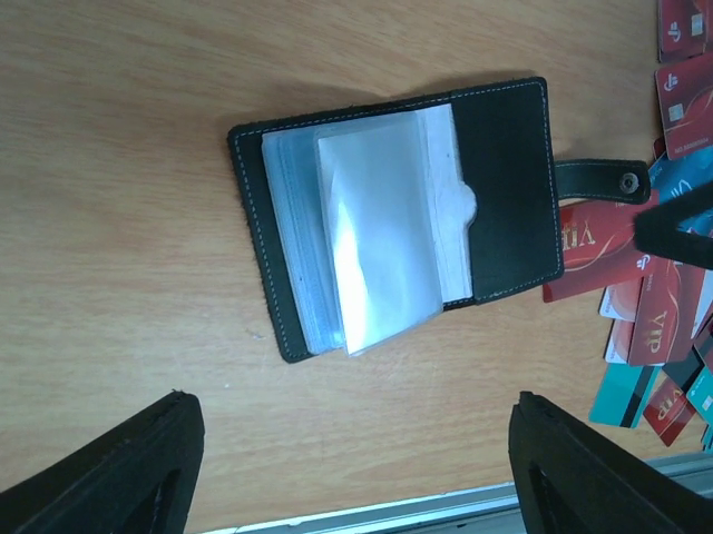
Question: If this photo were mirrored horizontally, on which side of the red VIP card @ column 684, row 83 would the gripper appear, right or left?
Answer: Right

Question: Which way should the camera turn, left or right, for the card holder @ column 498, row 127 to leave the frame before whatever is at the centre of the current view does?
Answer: Left

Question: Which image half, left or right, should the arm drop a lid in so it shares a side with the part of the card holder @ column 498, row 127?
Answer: Right

